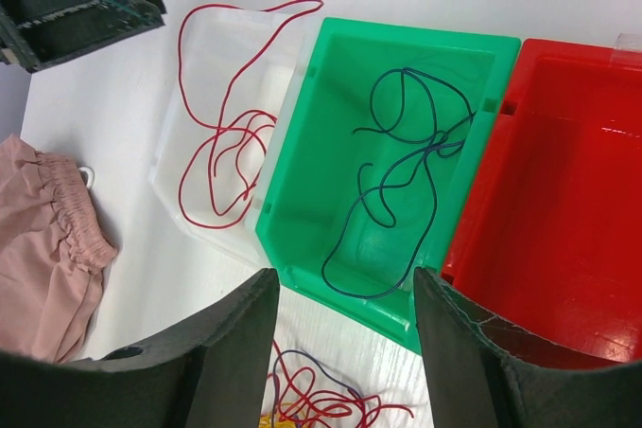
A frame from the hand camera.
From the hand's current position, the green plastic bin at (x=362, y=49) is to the right.
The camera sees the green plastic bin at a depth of 25 cm.
